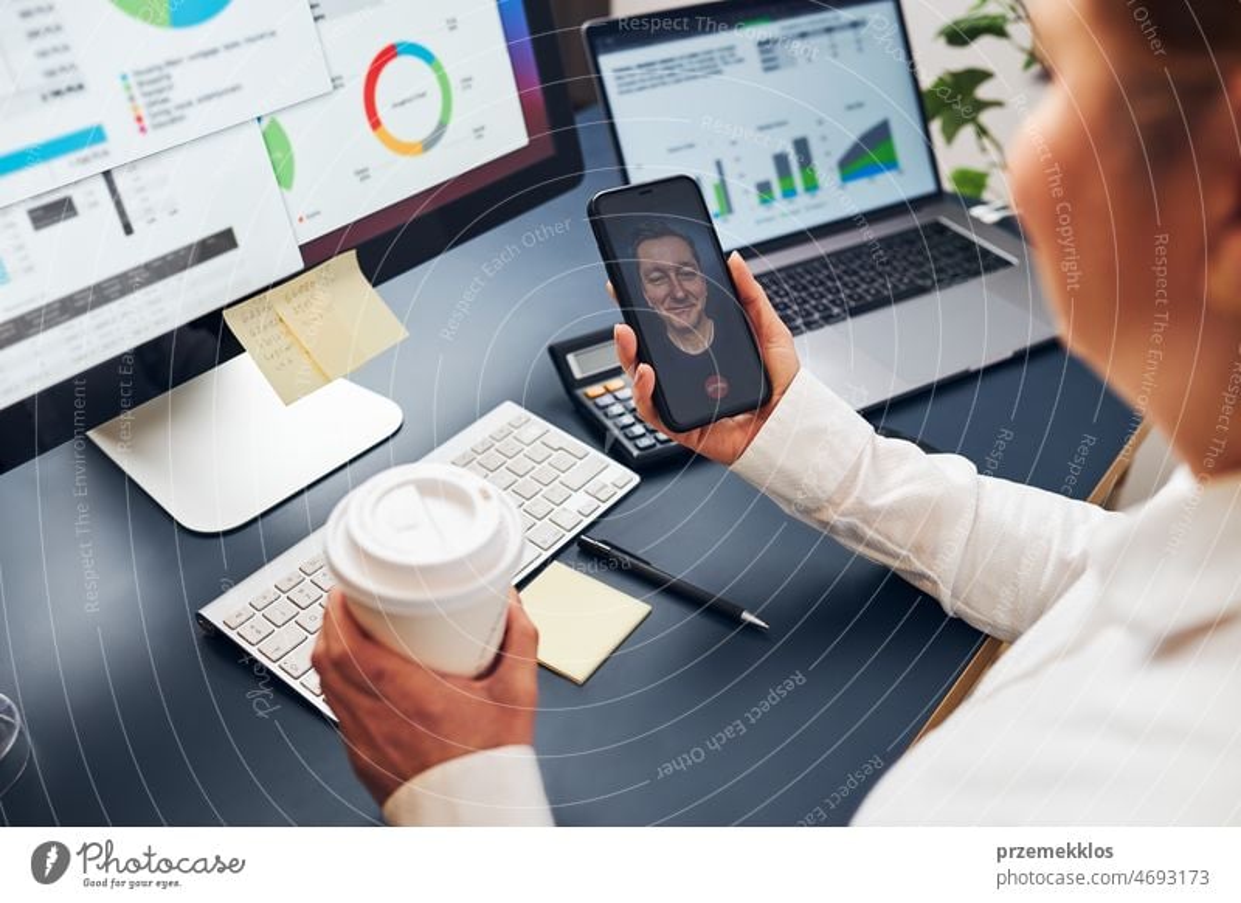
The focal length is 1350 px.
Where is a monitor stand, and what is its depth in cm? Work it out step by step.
Pixel: (241, 444)
Edges: (104, 453), (402, 416)
Span in pixels = √((402 − 104)² + (453 − 416)²) = 300 px
Actual span ≈ 18.1 cm
Depth = focal length × actual span ÷ span in pixels = 1350 × 18.1 ÷ 300 = 81.5 cm
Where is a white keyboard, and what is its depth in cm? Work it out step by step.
Pixel: (481, 449)
Edges: (230, 638), (596, 452)
Span in pixels = √((596 − 230)² + (638 − 452)²) = 411 px
Actual span ≈ 23.7 cm
Depth = focal length × actual span ÷ span in pixels = 1350 × 23.7 ÷ 411 = 77.8 cm
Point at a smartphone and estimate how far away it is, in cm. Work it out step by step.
Pixel: (680, 300)
Edges: (633, 185), (726, 415)
Span in pixels = √((726 − 633)² + (415 − 185)²) = 248 px
Actual span ≈ 14.2 cm
Depth = focal length × actual span ÷ span in pixels = 1350 × 14.2 ÷ 248 = 77.3 cm
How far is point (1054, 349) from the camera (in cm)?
91.7
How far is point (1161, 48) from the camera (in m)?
0.615
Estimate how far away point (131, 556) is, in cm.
77.2
